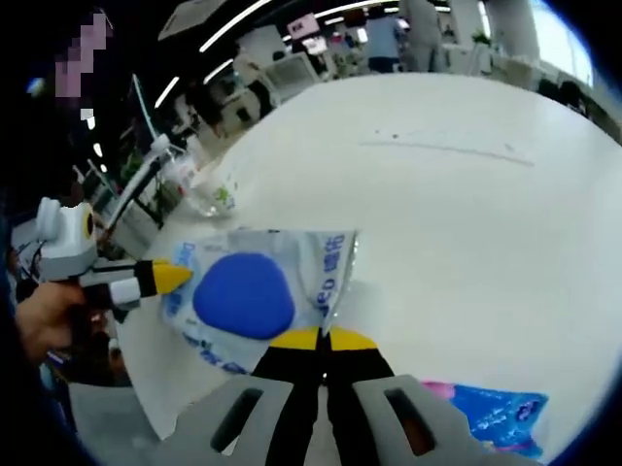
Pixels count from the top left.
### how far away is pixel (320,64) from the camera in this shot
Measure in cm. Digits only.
208.6

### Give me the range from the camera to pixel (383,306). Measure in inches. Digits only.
6.2

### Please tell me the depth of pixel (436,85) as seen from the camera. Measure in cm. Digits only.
40.7

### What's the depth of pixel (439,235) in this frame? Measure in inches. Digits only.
6.8

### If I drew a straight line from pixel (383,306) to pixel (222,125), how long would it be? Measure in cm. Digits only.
504.2

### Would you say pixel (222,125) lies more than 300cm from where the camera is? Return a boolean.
True

